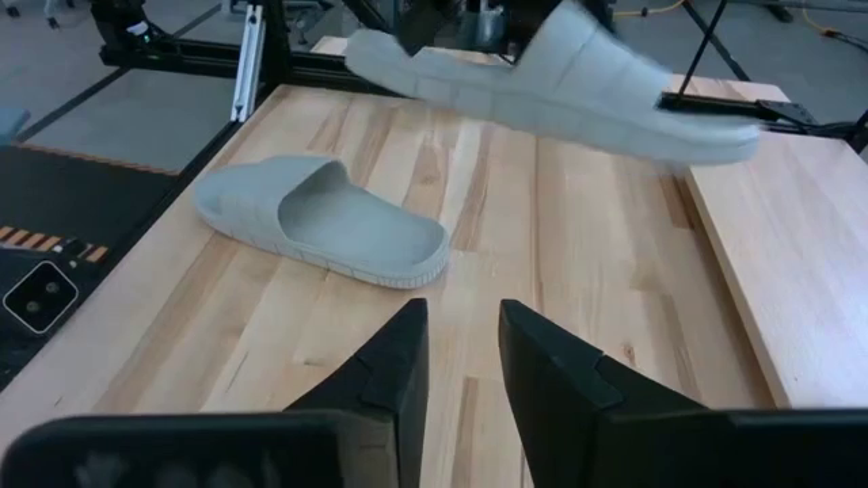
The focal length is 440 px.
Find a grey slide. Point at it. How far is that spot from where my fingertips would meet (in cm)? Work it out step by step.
Where the fingertips would meet: pixel (475, 316), depth ≈ 10.9 cm
Grey slide: pixel (285, 202), depth ≈ 39.0 cm
Ahead = object depth - fingertip depth = 39.0 - 10.9 = 28.1 cm
Right of the fingertips ≈ -14.0 cm
Down from the fingertips ≈ -5.2 cm
Straight-line distance = sqrt(ahead^2 + right^2 + down^2) = sqrt(28.1^2 + (-14.0)^2 + (-5.2)^2) = 31.8 cm
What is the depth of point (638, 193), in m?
0.497
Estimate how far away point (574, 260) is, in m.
0.420
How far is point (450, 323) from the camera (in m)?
0.364
